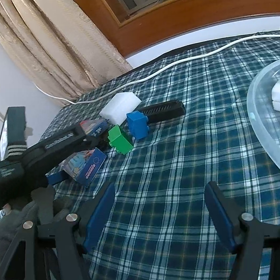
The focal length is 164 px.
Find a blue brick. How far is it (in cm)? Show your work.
Pixel: (138, 124)
Opposite edges: (135, 111), (141, 138)
Apparent size = √((141 - 135)² + (138 - 111)²) = 28 px
Physical size ≈ 4.2 cm
Depth = focal length · physical size / apparent size = 164 · 4.2 / 28 = 24.6 cm
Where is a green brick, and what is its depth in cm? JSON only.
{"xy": [120, 139], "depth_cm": 22.0}
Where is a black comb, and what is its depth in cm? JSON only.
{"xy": [162, 111], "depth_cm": 23.7}
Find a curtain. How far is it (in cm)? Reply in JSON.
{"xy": [51, 38], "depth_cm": 38.0}
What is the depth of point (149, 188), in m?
0.176
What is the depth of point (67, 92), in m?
0.594
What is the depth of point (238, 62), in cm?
26.3
